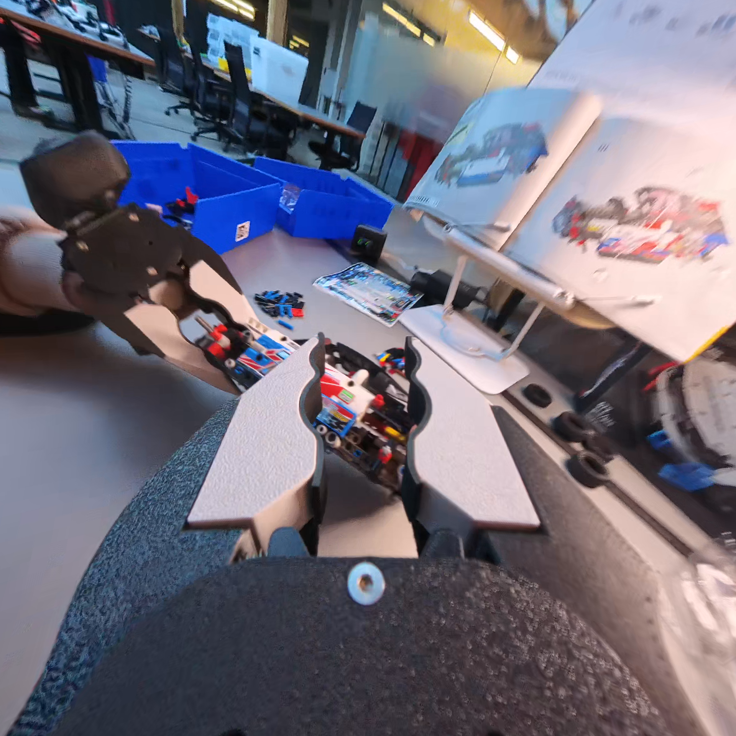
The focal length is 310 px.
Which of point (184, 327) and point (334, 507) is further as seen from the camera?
point (184, 327)

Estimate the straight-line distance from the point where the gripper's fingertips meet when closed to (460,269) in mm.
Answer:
431

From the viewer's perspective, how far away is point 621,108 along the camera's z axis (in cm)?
38.1

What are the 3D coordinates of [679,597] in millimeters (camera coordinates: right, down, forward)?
(308, 227, 305)

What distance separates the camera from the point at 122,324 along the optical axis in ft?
0.74

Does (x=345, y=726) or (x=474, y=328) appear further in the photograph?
(x=474, y=328)

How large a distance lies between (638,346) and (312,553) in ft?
1.67

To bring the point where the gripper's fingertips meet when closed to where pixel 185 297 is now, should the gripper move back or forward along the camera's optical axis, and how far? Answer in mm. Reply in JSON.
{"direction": "forward", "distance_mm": 122}

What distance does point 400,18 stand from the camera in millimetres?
4402

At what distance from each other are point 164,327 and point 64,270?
0.09m

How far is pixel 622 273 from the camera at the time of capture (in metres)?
0.36

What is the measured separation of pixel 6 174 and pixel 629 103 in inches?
35.56

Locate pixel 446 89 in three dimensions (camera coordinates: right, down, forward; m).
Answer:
(1.043, -3.728, 4.128)

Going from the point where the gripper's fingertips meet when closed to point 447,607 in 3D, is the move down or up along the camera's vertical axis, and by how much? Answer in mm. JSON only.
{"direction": "down", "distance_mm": 51}

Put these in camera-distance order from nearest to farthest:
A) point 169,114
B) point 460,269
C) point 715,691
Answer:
point 715,691
point 460,269
point 169,114

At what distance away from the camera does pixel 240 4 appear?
16.166 feet

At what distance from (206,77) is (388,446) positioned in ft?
16.56

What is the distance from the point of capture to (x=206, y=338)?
25.0 cm

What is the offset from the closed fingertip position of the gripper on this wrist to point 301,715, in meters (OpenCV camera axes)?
(-0.008, 0.057, -0.115)

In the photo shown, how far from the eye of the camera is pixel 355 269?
664 millimetres

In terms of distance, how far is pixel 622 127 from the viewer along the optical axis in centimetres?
36.3

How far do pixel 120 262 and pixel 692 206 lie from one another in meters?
0.55

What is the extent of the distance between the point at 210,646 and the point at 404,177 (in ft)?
19.18

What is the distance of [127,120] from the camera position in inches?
114.97

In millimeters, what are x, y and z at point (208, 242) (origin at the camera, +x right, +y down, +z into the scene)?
(-246, -194, 476)

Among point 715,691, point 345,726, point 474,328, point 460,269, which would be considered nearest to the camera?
point 345,726

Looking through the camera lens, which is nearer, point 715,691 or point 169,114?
point 715,691
